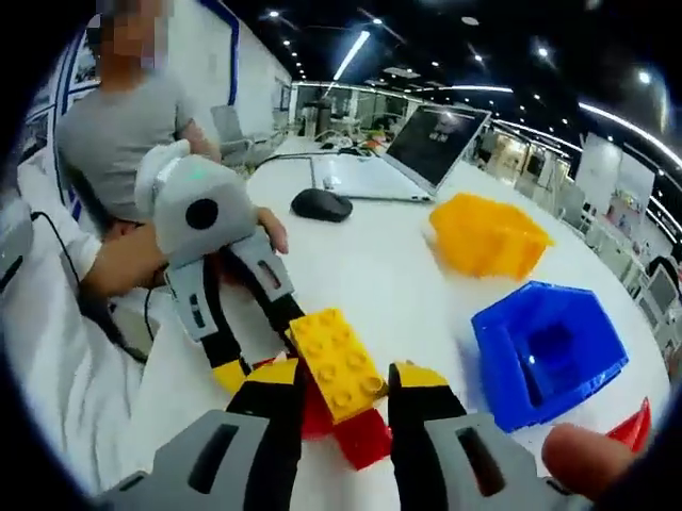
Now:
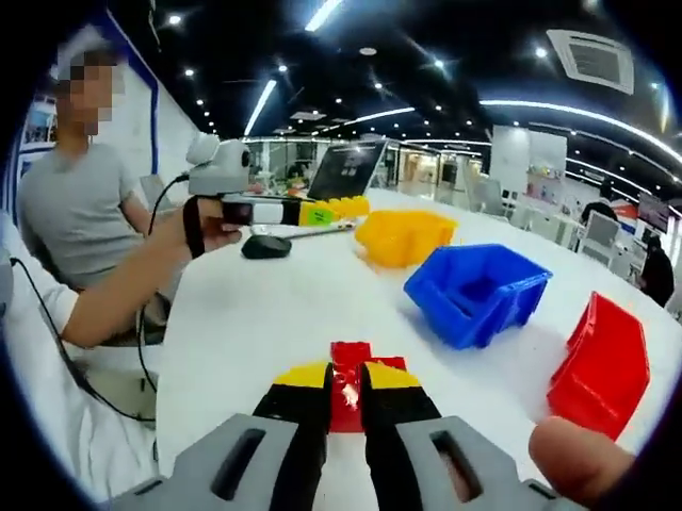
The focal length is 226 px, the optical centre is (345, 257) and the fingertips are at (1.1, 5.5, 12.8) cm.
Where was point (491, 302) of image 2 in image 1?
[567, 400]
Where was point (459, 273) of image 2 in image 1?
[538, 316]
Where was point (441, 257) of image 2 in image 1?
[528, 295]
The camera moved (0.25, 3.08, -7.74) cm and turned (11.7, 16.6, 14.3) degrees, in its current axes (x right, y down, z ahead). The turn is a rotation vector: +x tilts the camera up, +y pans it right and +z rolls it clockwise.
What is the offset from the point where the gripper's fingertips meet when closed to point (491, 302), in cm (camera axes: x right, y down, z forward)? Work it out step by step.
In image 1: (567, 400)
Lens distortion: too large to triangulate
Depth by eye ≈ 16.9 cm
Right of the camera ≈ 13.1 cm
Down from the camera ≈ 4.1 cm
Offset = (right, down, depth) − fingertips = (13.1, 4.1, 16.9) − (1.1, 5.5, 12.8) = (12.0, -1.4, 4.1) cm
Between the fingers? no
